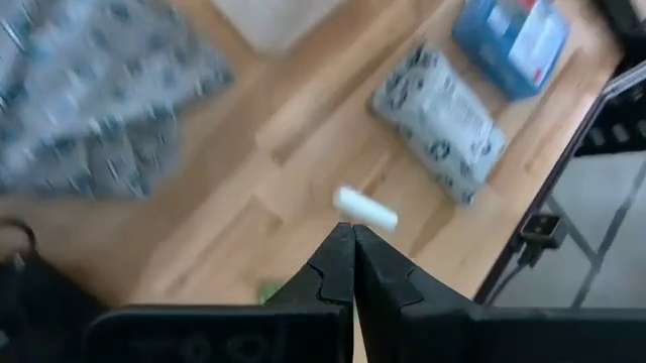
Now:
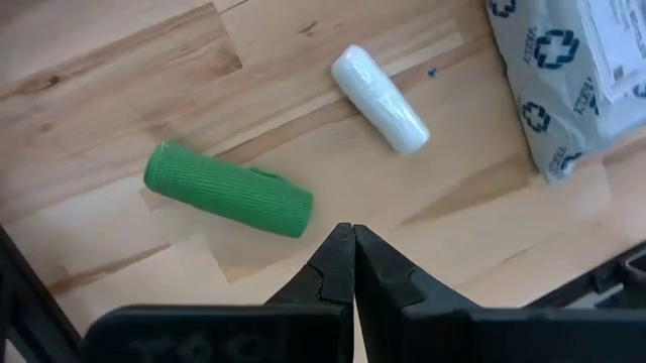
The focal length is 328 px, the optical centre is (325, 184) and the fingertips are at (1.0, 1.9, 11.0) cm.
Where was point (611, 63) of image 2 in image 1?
[467, 144]
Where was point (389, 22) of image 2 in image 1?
[350, 161]
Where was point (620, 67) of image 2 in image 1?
[472, 143]
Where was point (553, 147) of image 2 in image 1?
[460, 193]
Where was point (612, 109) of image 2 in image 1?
[477, 167]
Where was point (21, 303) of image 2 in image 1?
out of view
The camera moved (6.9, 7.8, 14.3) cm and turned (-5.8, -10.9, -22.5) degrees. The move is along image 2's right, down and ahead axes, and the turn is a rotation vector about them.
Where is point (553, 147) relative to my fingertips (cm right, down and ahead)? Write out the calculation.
In image 1: (460, 193)
Lens distortion: small
Corrected for the turn = (460, 193) rotated by (5.8, 10.9, 22.5) degrees = (528, 229)
Parallax in y = 229 - 147 = 82 px
Pixels from centre = 229 - 184 = 45 px
Depth = (focal length · move down - pixels from centre · move ahead) / parallax = (328 · 7.8 - 45 · 14.3) / 82 = (2558.4 - 643.5) / 82 = 1914.9 / 82 = 23.4 cm
Right of the camera ≈ 16.5 cm
Down from the camera ≈ -2.6 cm
From the fingertips = (right, down, depth) - fingertips = (16.5, -2.6, 23.4) - (1.0, 1.9, 11.0) = (15.5, -4.5, 12.4) cm
Between the fingers? no
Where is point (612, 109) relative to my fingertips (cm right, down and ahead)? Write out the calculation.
In image 1: (477, 167)
Lens distortion: small
Corrected for the turn = (477, 167) rotated by (5.8, 10.9, 22.5) degrees = (561, 210)
Parallax in y = 210 - 109 = 101 px
Pixels from centre = 210 - 184 = 26 px
Depth = (focal length · move down - pixels from centre · move ahead) / parallax = (328 · 7.8 - 26 · 14.3) / 101 = (2558.4 - 371.8) / 101 = 2186.6 / 101 = 21.6 cm
Right of the camera ≈ 19.2 cm
Down from the camera ≈ -5.0 cm
From the fingertips = (right, down, depth) - fingertips = (19.2, -5.0, 21.6) - (1.0, 1.9, 11.0) = (18.2, -6.9, 10.6) cm
Between the fingers? no
